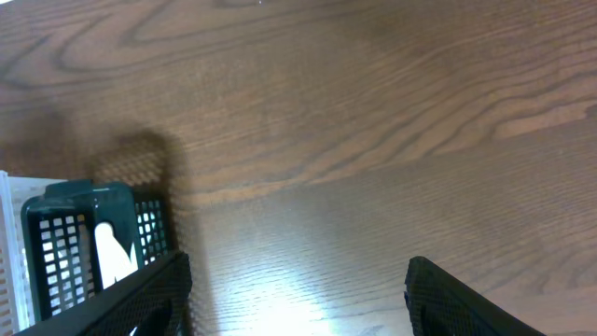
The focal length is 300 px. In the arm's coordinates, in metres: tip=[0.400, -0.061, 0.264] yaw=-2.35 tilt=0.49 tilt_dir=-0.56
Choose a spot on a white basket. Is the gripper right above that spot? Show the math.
White basket: pixel (20, 188)
Where the gripper would land: (322, 207)
Gap right in the image ≈ -0.334 m
Gap up in the image ≈ 0.021 m
Image right, in the arm's axes = (cos(yaw), sin(yaw)) = (cos(-2.35), sin(-2.35)) = (-0.703, -0.711)
Image up, in the arm's axes = (-sin(yaw), cos(yaw)) = (0.711, -0.703)
Move = gap right × image right + gap up × image up = -0.334 × (-0.703, -0.711) + 0.021 × (0.711, -0.703) = (0.250, 0.223) m
New position = tip + move = (0.400, -0.061) + (0.250, 0.223) = (0.650, 0.162) m
Distance to move = √(0.250² + 0.223²) = 0.335 m
Lined up (within 0.02 m)? 0.335 ≥ 0.02, so no
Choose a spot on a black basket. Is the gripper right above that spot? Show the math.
Black basket: pixel (86, 208)
Where the gripper would land: (322, 207)
Gap right in the image ≈ -0.300 m
Gap up in the image ≈ -0.005 m
Image right, in the arm's axes = (cos(yaw), sin(yaw)) = (cos(-2.35), sin(-2.35)) = (-0.703, -0.711)
Image up, in the arm's axes = (-sin(yaw), cos(yaw)) = (0.711, -0.703)
Move = gap right × image right + gap up × image up = -0.300 × (-0.703, -0.711) + (-0.005) × (0.711, -0.703) = (0.207, 0.217) m
New position = tip + move = (0.400, -0.061) + (0.207, 0.217) = (0.607, 0.156) m
Distance to move = √(0.207² + 0.217²) = 0.300 m
Lined up (within 0.02 m)? 0.300 ≥ 0.02, so no
